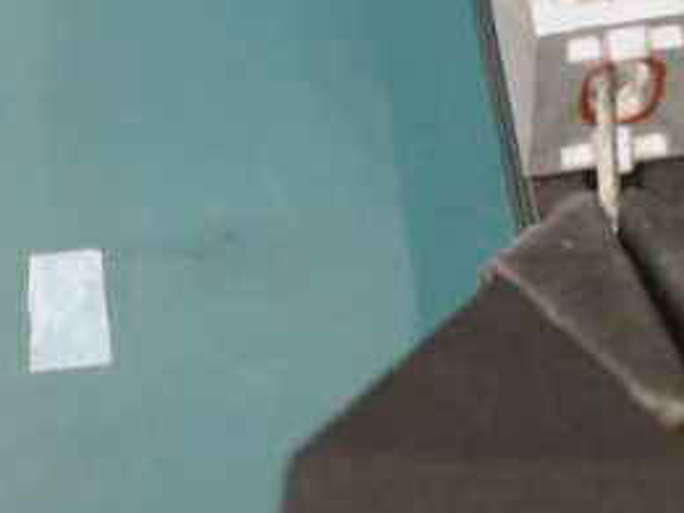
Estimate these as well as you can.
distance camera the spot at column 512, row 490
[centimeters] It's about 8 cm away.
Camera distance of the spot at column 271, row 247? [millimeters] Around 234 mm.
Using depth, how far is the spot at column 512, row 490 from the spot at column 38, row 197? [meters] The distance is about 0.17 m.
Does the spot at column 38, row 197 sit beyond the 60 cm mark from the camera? no
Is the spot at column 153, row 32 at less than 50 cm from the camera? yes
